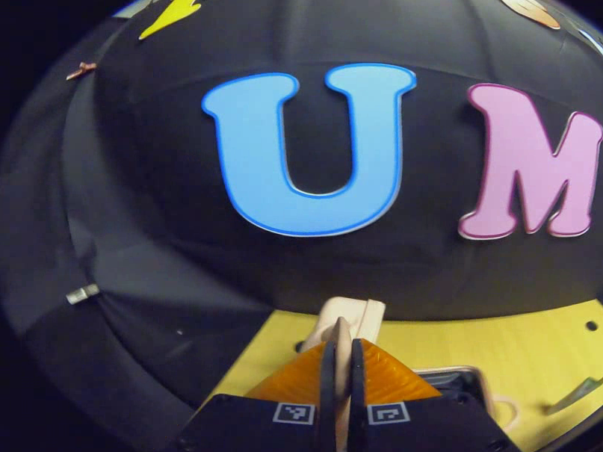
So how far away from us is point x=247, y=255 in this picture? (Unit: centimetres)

48.6 cm.

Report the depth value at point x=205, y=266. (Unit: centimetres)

54.6 cm.

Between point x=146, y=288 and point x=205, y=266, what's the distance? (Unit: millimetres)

179 mm.

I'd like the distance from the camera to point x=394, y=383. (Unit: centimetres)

6.6 cm.

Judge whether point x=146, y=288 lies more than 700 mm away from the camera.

No.

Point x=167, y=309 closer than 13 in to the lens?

No.

